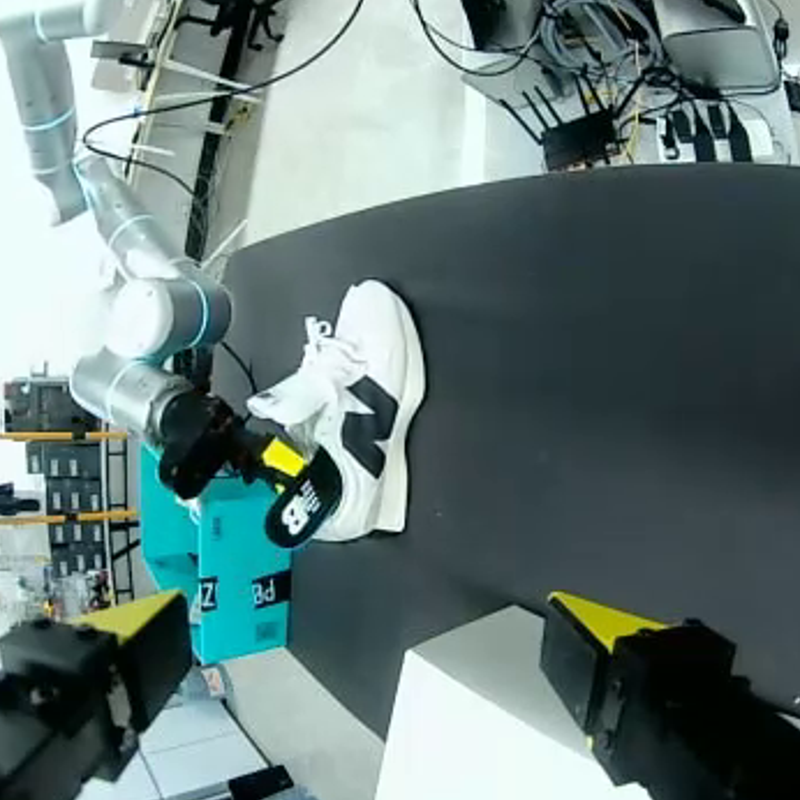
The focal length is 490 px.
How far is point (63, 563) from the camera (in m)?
2.618
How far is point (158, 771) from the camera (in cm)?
237.4
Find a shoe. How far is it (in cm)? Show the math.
Location: (357, 389)
Edge pixels: (308, 320), (406, 508)
Span in pixels = √((406 − 308)² + (508 − 320)²) = 212 px
Real span ≈ 23.7 cm
Depth = focal length × real span / span in pixels = 490 × 23.7 / 212 = 54.8 cm
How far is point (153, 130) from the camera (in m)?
2.913
